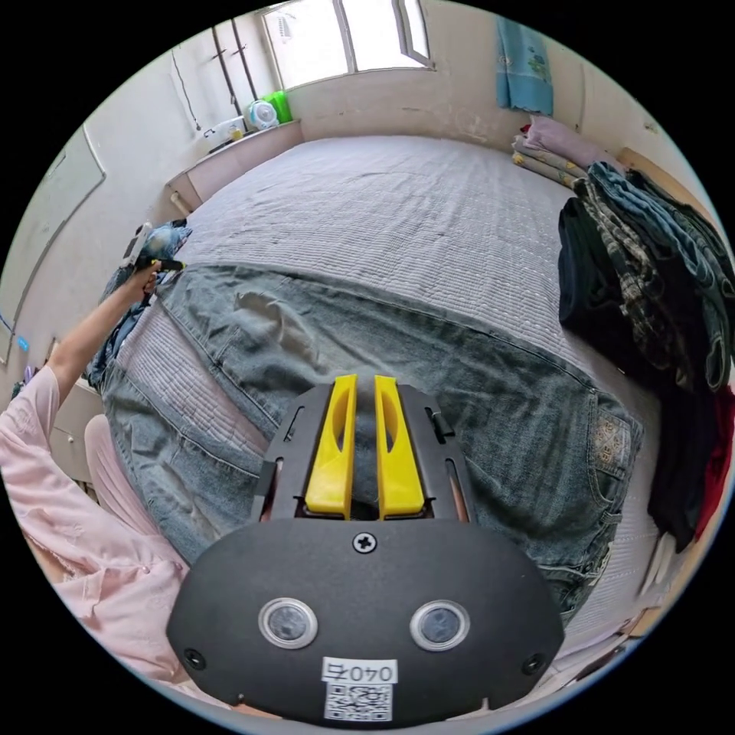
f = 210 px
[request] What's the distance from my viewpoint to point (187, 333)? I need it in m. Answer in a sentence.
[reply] In this image, the depth of point (187, 333) is roughly 0.313 m.
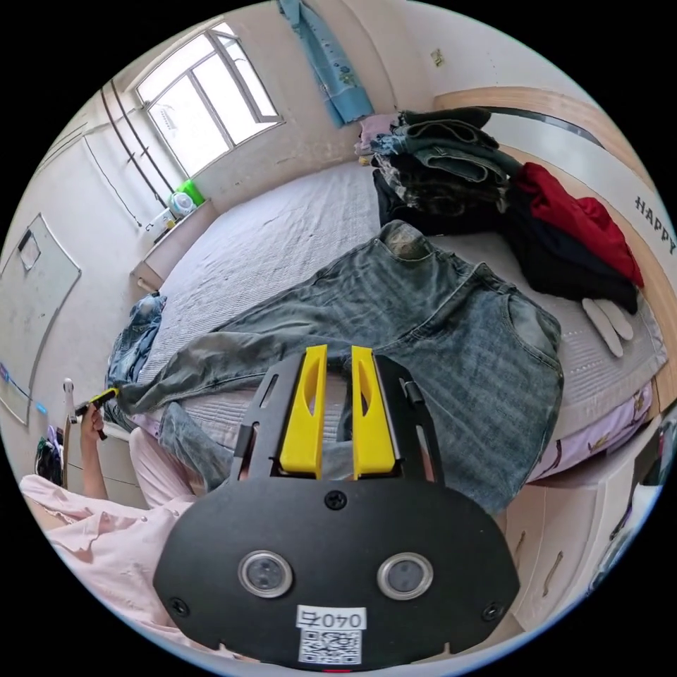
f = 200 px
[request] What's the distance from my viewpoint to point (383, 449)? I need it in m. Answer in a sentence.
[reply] In this image, the depth of point (383, 449) is roughly 0.063 m.
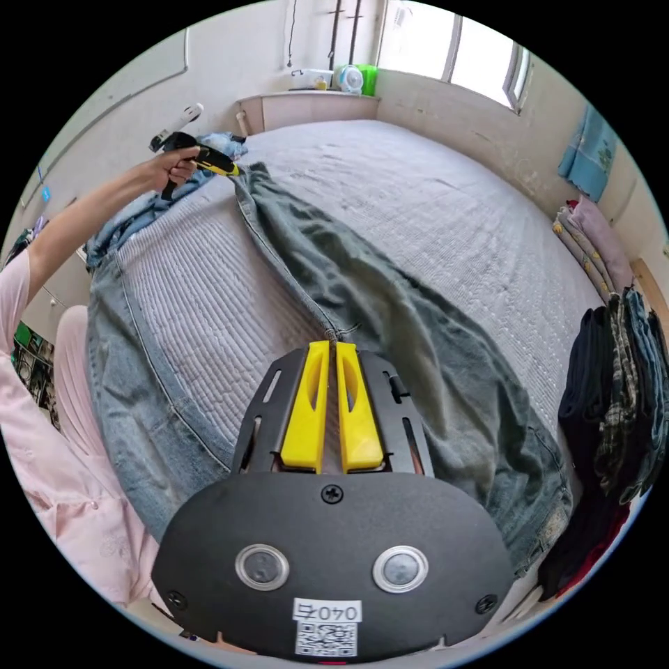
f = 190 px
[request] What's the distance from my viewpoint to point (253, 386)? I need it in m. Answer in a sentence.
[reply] In this image, the depth of point (253, 386) is roughly 0.184 m.
